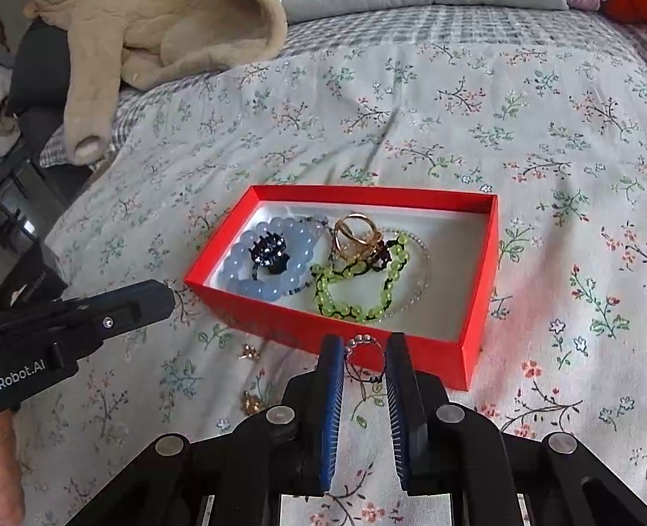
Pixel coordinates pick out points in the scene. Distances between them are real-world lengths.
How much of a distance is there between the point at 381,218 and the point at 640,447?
205 mm

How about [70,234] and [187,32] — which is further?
[187,32]

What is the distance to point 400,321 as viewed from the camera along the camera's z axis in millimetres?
177

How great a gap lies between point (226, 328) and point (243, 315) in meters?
0.053

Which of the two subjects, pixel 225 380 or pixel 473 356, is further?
pixel 225 380

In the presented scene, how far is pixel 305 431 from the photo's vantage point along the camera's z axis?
3.07 inches

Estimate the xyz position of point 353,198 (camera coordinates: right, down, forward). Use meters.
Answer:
(0.019, -0.041, 0.232)

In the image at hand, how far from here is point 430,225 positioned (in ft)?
0.666

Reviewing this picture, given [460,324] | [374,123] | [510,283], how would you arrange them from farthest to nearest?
1. [374,123]
2. [510,283]
3. [460,324]

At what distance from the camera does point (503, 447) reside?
64 mm

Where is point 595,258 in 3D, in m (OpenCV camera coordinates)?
(0.176, -0.002, 0.192)

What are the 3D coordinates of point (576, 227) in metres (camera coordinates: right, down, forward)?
(0.173, -0.024, 0.208)

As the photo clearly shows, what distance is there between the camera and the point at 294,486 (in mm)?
67

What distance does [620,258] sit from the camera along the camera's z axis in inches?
7.34

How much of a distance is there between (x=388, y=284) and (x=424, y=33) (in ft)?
1.469

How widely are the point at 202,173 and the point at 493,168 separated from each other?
0.326 m

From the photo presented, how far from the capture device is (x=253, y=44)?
0.511 metres

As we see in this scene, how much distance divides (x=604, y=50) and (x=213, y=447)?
548mm

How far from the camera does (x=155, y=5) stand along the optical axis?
0.738 m

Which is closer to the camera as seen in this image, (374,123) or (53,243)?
(374,123)

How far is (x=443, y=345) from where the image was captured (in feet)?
0.466

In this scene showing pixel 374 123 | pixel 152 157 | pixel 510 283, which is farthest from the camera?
pixel 152 157

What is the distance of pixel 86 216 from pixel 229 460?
0.529 metres
